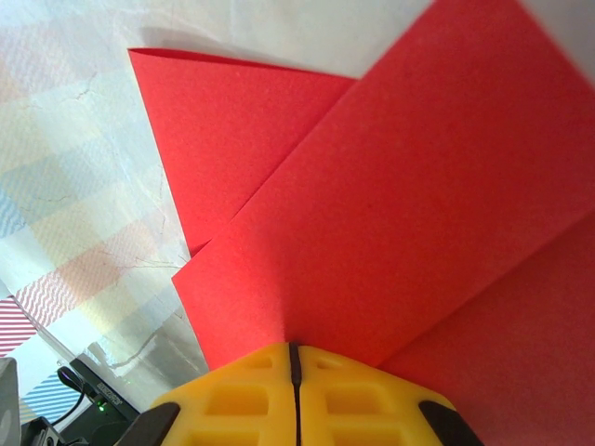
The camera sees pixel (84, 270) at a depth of 18.6 cm.
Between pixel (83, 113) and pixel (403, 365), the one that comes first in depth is pixel (403, 365).
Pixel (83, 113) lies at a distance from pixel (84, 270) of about 11.8 cm.
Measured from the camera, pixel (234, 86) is 5.8 cm away.
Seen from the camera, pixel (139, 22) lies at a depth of 6.3 cm.
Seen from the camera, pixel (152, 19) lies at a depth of 6.1 cm.
